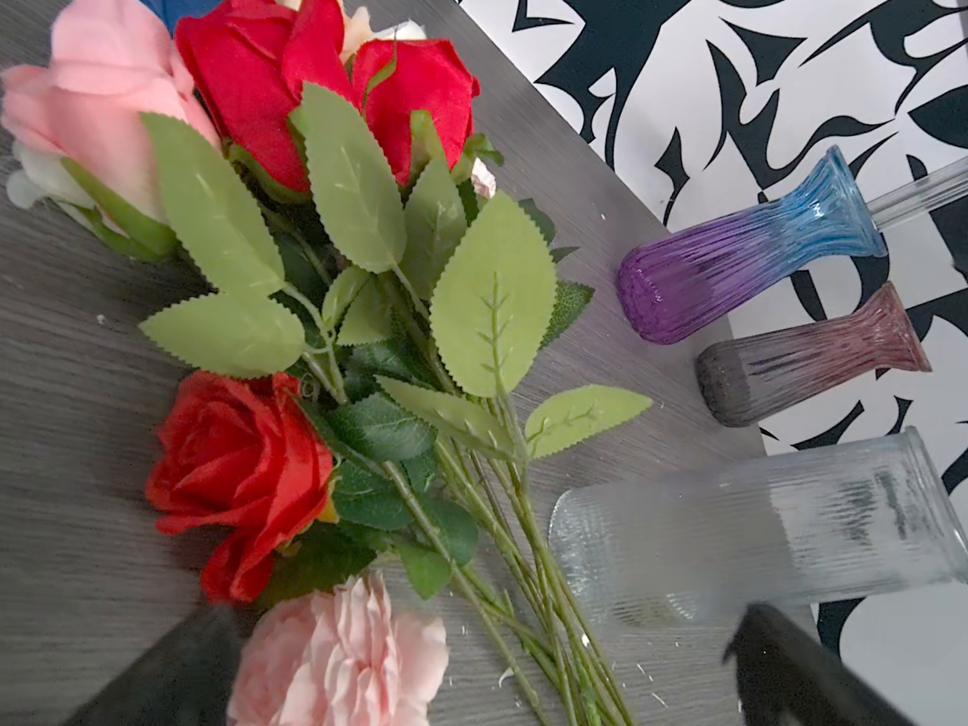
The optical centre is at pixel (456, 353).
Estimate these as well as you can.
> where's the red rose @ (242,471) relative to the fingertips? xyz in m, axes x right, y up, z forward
(-0.073, 0.012, 0.071)
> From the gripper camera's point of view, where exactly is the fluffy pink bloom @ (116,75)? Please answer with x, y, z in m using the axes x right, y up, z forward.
(-0.091, 0.062, 0.132)
